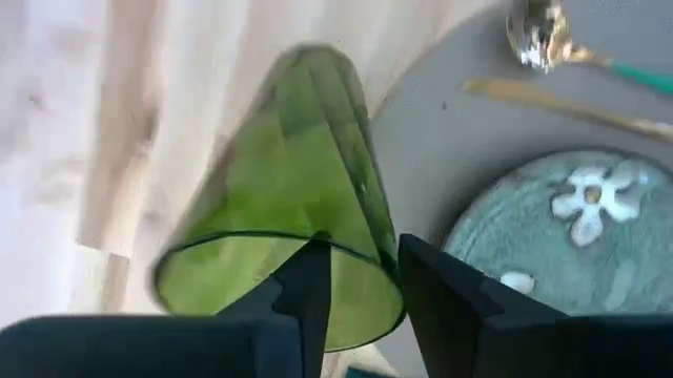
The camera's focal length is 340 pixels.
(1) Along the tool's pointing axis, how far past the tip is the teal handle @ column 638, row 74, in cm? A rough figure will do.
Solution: Approx. 17 centimeters.
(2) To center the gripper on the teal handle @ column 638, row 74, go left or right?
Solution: Should be right.
